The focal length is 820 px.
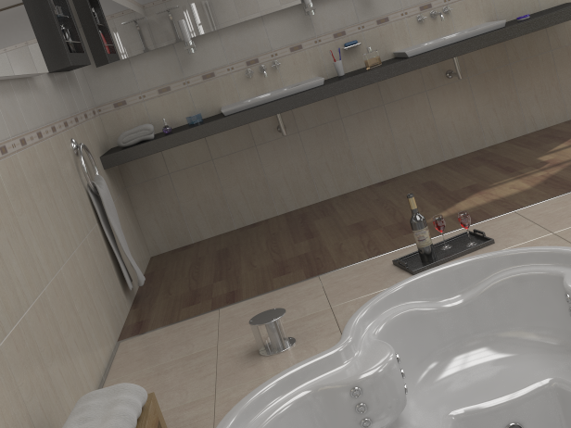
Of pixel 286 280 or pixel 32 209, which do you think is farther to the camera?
pixel 286 280

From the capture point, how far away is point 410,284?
3.41m

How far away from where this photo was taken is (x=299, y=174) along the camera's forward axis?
219 inches

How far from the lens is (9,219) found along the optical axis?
2997 millimetres

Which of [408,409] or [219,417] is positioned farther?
[408,409]

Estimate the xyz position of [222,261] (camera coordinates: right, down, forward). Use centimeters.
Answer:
(-37, 28, 485)

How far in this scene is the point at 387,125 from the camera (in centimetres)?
555

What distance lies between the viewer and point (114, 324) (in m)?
4.02

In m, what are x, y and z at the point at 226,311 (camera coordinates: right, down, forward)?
(-0.27, 0.46, 3.87)

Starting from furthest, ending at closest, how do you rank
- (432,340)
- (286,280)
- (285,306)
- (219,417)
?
(286,280), (285,306), (432,340), (219,417)

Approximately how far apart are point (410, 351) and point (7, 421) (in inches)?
63.1

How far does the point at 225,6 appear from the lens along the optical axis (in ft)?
17.2

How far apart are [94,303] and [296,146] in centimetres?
217

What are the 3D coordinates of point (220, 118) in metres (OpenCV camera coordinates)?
(-0.40, -0.59, 5.02)

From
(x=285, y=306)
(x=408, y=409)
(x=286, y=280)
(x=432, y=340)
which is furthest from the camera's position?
(x=286, y=280)

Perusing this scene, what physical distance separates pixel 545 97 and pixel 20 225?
3819mm

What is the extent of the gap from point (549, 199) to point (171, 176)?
2.58m

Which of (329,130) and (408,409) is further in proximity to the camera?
(329,130)

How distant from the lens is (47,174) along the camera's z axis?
12.1ft

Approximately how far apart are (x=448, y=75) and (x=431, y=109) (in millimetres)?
255

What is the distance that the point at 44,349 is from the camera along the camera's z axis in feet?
9.60

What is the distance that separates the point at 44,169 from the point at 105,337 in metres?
0.80

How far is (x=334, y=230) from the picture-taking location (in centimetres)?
473
